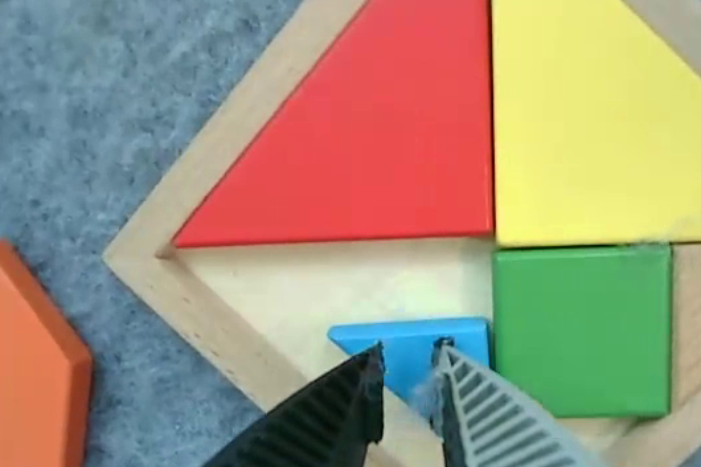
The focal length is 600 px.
Prompt: Teleop here, how wide is the green square at pixel (581, 312) so I can set the jaws?
Response: Approx. 3.4cm.

